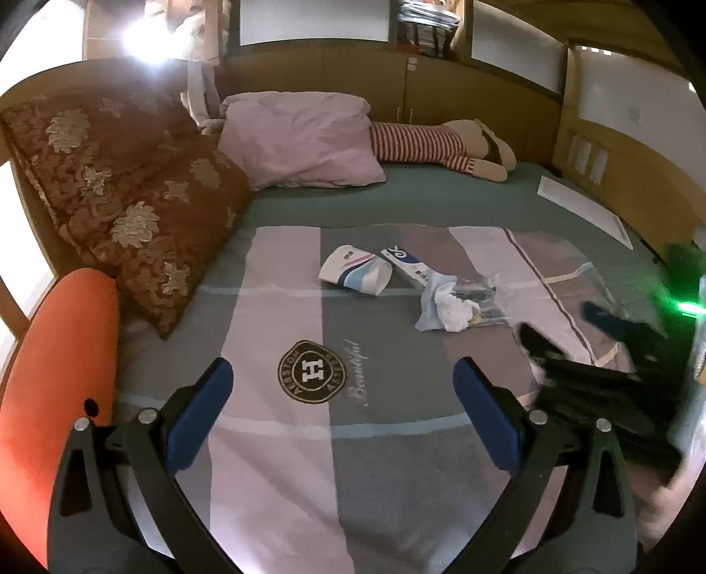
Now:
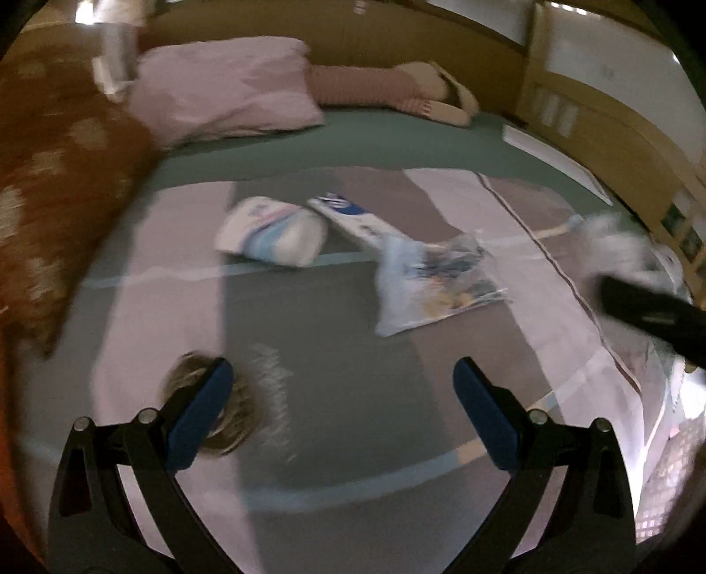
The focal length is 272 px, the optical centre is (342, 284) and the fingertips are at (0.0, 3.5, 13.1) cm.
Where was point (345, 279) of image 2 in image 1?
[403, 305]
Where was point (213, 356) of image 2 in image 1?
[318, 344]
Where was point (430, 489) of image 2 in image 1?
[458, 434]
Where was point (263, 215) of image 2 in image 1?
[353, 259]
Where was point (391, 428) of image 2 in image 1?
[427, 393]
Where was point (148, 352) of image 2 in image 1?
[269, 339]
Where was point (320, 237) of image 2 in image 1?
[388, 277]
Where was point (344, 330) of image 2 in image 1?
[401, 335]
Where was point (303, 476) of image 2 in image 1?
[372, 416]
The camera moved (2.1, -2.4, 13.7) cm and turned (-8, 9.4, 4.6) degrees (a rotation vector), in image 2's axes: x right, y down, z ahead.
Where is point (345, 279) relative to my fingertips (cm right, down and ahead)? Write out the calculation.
In image 1: (403, 305)
Lens distortion: small
With the camera's turn undone = (403, 305) rotated by (8, -9.4, -4.6) degrees = (357, 264)
Shift in y = 264 - 279 = -15 px
Pixels from centre = 264 - 284 = -20 px
Depth = (focal length × move down - pixels from centre × move ahead) / shift = (272 × (-2.4) - (-20) × 13.7) / (-15) = (-652.8 - (-274)) / (-15) = -378.8 / (-15) = 25.3 cm
Right of the camera = (x - centre x) × depth / focal length = (345 - 342) × 25.3 / 272 = 0.3 cm
Down from the camera = (y - centre y) × depth / focal length = (279 - 284) × 25.3 / 272 = -0.5 cm
From the fingertips = (right, down, depth) - fingertips = (0.3, -0.5, 25.3) - (0.0, 3.5, 13.1) = (0.3, -4.0, 12.2) cm
Between the fingers? no
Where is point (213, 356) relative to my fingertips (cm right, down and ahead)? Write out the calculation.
In image 1: (318, 344)
Lens distortion: too large to triangulate
Depth by eye ≈ 18.9 cm
Right of the camera ≈ -9.9 cm
Down from the camera ≈ 5.5 cm
From the fingertips = (right, down, depth) - fingertips = (-9.9, 5.5, 18.9) - (0.0, 3.5, 13.1) = (-9.9, 2.0, 5.8) cm
Between the fingers? no
